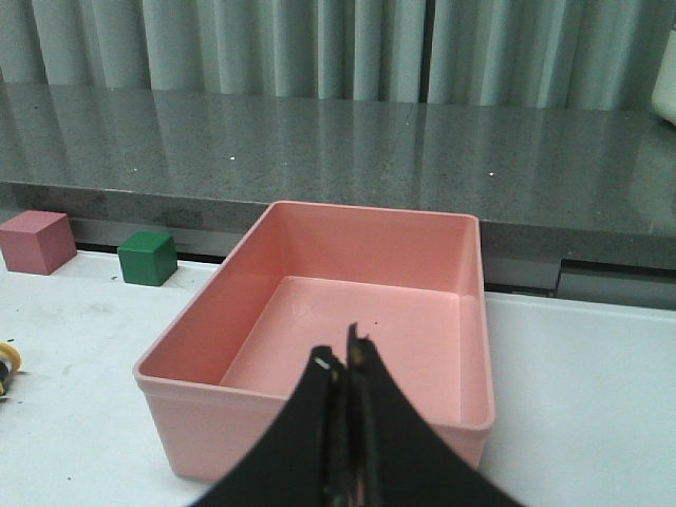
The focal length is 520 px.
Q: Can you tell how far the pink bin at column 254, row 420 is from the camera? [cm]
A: roughly 34.4 centimeters
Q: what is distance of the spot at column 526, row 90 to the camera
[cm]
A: roughly 113.1 centimeters
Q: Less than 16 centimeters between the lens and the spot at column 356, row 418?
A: yes
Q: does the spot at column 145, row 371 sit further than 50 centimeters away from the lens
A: no
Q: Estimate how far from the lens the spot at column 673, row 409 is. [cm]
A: roughly 45.9 centimeters
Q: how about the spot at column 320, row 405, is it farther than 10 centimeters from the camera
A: no
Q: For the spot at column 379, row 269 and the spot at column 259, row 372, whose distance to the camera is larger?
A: the spot at column 379, row 269
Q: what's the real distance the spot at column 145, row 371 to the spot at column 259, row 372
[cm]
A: roughly 14.6 centimeters
